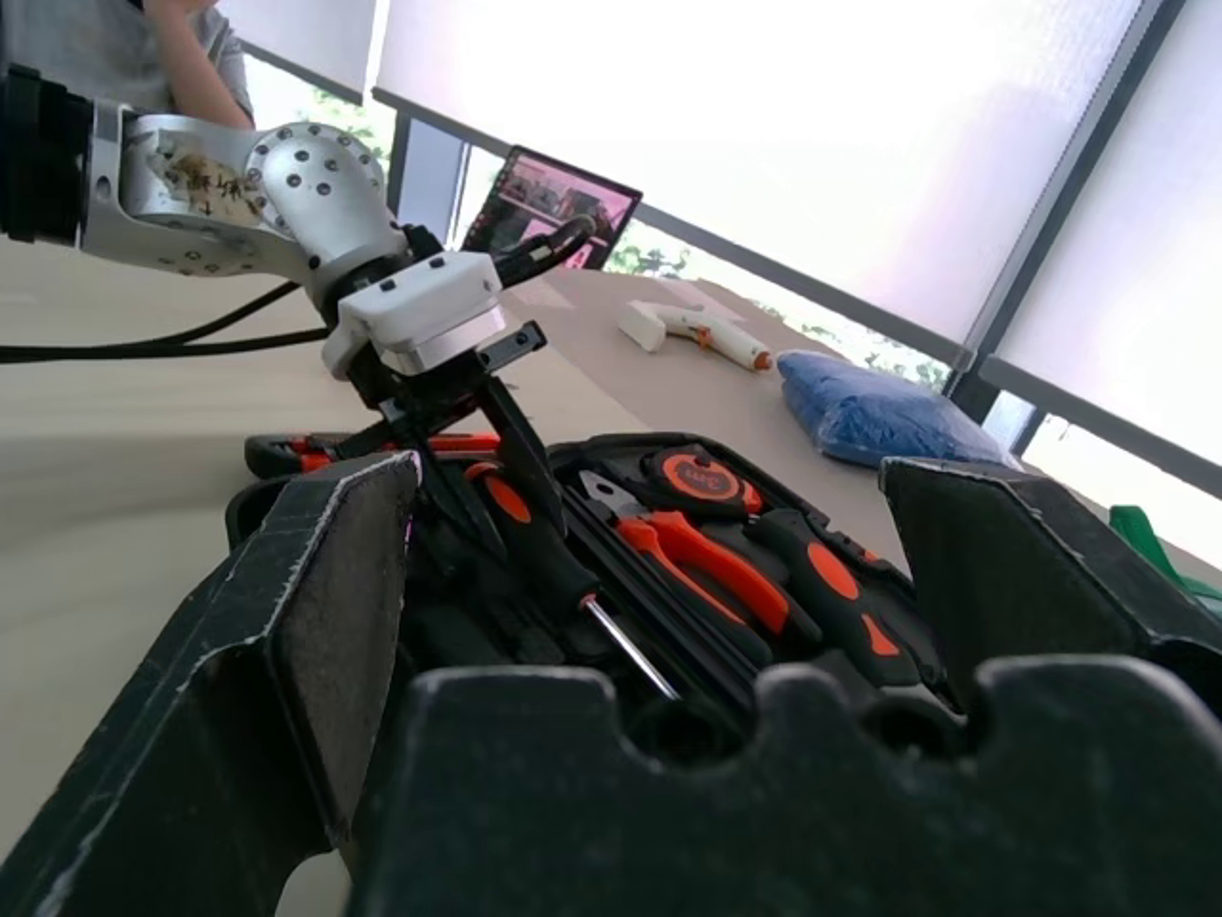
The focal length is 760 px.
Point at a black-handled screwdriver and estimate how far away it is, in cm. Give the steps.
Position in the image: (562, 583)
Endpoints: (547, 605), (587, 570)
Span in the image = √((587 - 547)² + (605 - 570)²) = 53 px
Physical span ≈ 2.2 cm
Distance = focal length · physical span / span in the image = 760 · 2.2 / 53 = 31.5 cm
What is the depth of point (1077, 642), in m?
0.064
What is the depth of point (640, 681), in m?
0.278
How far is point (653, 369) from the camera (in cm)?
67.2
